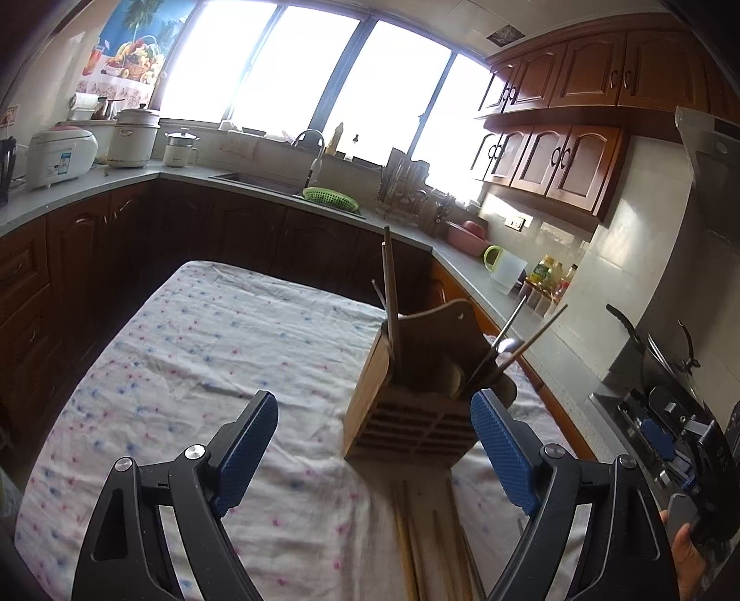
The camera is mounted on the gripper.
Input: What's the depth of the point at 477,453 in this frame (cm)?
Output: 34 cm or so.
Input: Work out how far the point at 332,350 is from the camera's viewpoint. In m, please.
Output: About 0.43 m.
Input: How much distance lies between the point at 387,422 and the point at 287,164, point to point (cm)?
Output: Close to 164 cm.
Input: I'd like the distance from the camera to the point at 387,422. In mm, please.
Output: The camera is 247 mm from the point at 387,422.
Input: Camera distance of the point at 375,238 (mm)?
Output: 1251 mm from the camera.
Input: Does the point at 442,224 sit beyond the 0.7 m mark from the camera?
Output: Yep
